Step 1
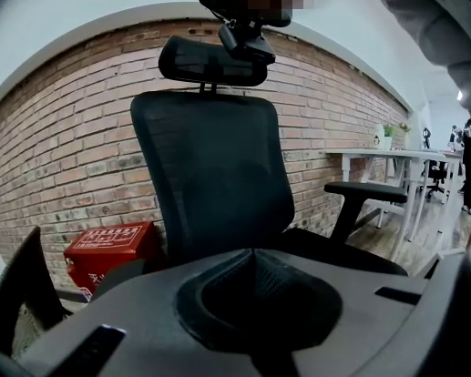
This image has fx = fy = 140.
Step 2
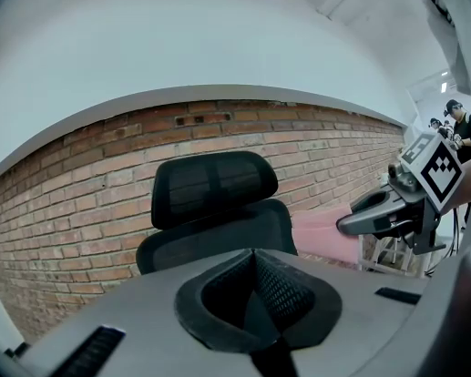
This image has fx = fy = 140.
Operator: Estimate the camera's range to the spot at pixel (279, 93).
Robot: About 52.2 cm
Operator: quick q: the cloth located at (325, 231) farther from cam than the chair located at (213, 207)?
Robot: No
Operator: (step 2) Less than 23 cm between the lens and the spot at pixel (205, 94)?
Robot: No
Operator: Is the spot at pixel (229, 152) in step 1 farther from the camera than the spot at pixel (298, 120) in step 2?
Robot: No
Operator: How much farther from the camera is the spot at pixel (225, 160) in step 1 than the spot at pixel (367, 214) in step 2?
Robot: 31.4 cm
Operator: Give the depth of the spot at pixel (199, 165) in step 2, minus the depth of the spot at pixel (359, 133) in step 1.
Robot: -43.8 cm
